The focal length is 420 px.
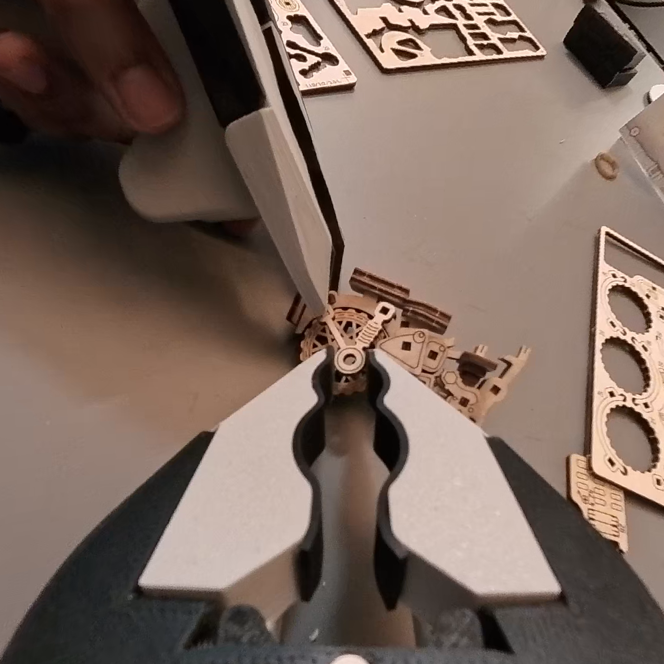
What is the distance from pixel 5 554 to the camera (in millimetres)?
119

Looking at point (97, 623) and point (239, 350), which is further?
point (239, 350)

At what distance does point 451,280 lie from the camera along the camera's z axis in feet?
0.717

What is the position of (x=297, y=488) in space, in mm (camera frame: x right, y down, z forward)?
(-6, 30, 78)

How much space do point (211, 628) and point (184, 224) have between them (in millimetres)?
167

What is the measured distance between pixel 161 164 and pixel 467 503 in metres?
0.134

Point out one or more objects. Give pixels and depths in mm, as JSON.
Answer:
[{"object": "slim strut", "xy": [372, 329], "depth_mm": 154}, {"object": "small round eyelet", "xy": [348, 358], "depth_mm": 152}]

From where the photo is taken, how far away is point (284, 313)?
0.184 metres

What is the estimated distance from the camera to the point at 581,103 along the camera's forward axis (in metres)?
0.343

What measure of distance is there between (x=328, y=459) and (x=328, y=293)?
0.064 meters

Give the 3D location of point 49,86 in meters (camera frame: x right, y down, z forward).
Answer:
(-0.089, -0.076, 0.153)

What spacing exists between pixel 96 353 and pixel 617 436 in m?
0.231

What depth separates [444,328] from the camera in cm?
16.2

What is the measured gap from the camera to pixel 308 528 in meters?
0.069

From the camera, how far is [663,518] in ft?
0.590

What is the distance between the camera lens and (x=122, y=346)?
6.26 inches
